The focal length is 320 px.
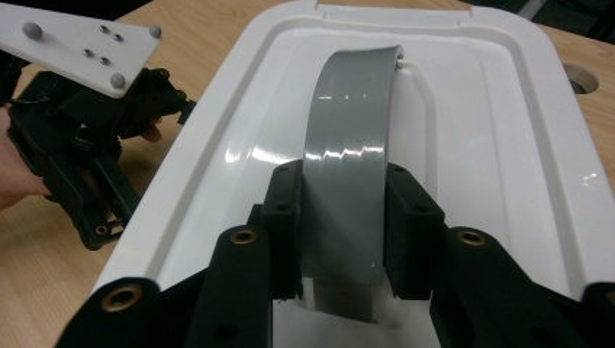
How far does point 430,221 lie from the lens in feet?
0.241

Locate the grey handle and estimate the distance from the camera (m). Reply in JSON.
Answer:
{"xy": [348, 138], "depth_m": 0.101}

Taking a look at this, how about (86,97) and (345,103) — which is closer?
(345,103)

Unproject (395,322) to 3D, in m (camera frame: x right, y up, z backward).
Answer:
(0.030, -0.050, -0.105)

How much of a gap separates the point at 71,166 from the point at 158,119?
7.9 centimetres

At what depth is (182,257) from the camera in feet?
0.473

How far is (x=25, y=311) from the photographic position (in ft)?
0.757

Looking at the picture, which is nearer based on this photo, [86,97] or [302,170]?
[302,170]

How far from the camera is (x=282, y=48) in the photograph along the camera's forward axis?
0.233 meters

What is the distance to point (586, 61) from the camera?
1.140 feet

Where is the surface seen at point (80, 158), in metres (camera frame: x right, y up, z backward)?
(-0.135, 0.009, -0.187)

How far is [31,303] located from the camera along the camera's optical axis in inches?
9.20

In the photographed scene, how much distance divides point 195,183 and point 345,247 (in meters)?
0.107

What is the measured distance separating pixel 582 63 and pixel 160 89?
0.433 m

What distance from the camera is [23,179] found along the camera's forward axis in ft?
0.614

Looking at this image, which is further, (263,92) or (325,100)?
(263,92)

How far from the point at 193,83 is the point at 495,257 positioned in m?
0.369

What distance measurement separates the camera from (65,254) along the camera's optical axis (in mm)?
255
